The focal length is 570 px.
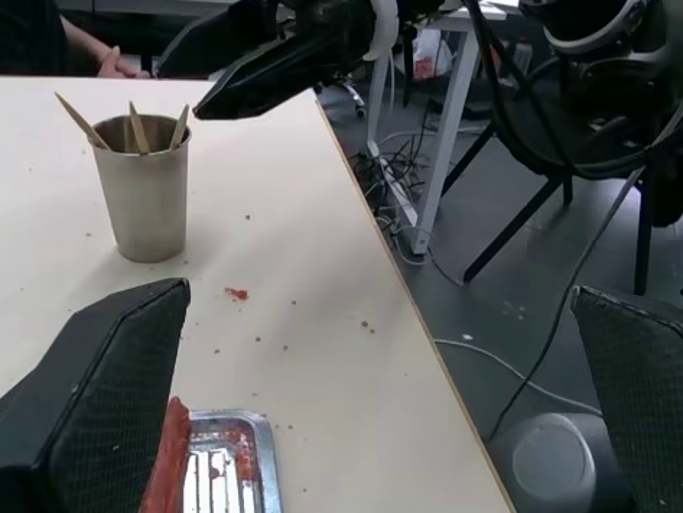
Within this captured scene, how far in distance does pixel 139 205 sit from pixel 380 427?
0.664ft

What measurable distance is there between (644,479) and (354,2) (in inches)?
10.66

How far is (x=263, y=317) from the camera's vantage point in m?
0.371

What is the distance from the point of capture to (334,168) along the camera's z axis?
21.80 inches

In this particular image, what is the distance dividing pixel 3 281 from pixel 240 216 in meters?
0.175

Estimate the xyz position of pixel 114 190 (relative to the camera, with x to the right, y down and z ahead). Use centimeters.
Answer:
(-14.4, -4.2, 36.3)

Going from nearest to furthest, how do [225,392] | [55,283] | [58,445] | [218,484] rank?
1. [58,445]
2. [218,484]
3. [225,392]
4. [55,283]

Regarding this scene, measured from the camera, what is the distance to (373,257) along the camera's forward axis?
17.26 inches

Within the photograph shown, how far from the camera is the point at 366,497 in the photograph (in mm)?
273

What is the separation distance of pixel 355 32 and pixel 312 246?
0.182 metres

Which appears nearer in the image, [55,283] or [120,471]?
[120,471]

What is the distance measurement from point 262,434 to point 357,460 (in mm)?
50

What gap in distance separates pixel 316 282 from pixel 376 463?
149mm

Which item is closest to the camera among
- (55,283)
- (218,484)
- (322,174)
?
(218,484)

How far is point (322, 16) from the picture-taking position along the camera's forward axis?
29.0 cm

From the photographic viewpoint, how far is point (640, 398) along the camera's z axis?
3.20 inches

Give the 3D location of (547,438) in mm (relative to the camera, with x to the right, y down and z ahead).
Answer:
(156, 138, 430)

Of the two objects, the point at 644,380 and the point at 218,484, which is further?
the point at 218,484

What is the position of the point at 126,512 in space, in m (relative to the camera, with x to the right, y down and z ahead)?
(-0.028, 0.033, 0.074)

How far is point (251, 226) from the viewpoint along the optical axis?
456 mm

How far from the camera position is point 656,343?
7.8 cm

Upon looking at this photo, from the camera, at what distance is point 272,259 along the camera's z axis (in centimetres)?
42.3

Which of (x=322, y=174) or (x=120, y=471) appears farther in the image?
(x=322, y=174)
